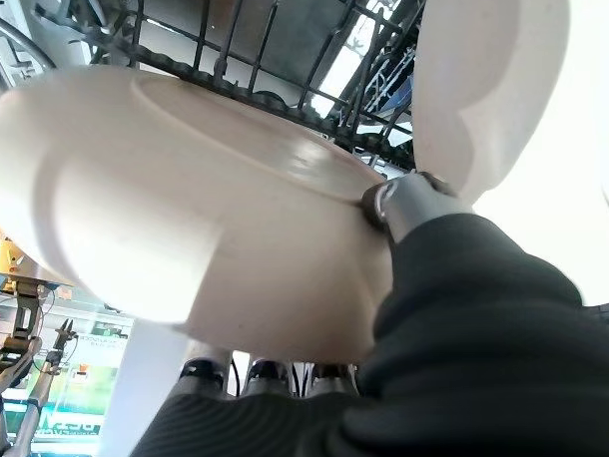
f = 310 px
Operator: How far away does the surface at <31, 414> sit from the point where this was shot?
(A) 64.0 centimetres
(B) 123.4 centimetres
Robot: B
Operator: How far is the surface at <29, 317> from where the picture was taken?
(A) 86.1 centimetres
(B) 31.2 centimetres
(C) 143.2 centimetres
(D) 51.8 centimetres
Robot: C
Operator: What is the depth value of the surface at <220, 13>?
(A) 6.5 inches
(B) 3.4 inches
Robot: A
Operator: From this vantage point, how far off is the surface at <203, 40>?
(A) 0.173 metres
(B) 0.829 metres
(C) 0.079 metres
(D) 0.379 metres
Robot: A
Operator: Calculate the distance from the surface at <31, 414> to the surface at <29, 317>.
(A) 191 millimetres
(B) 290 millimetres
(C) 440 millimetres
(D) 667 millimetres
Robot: C
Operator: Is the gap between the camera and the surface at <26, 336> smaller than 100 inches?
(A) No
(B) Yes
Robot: B
